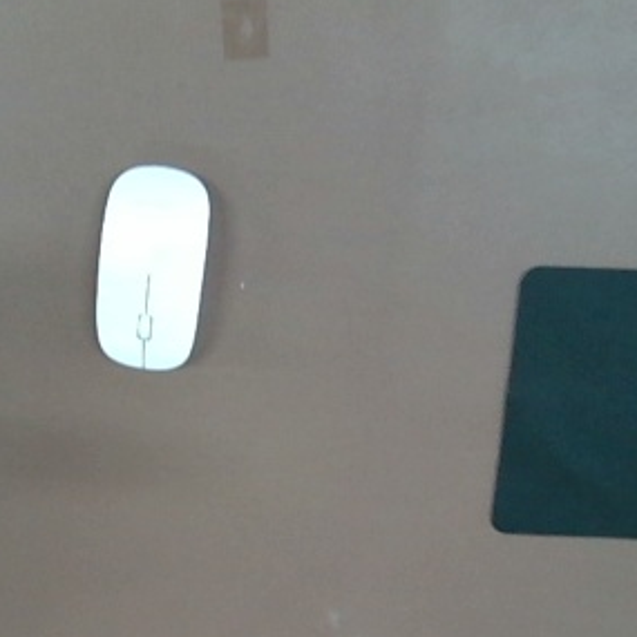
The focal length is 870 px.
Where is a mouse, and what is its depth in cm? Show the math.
Pixel: (155, 215)
Edges: (139, 367), (163, 165)
Size in the image = √((163 - 139)² + (367 - 165)²) = 203 px
Real size ≈ 11.2 cm
Depth = focal length · real size / size in the image = 870 · 11.2 / 203 = 48.0 cm
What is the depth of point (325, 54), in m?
0.451
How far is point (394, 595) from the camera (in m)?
0.545
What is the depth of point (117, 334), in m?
0.489
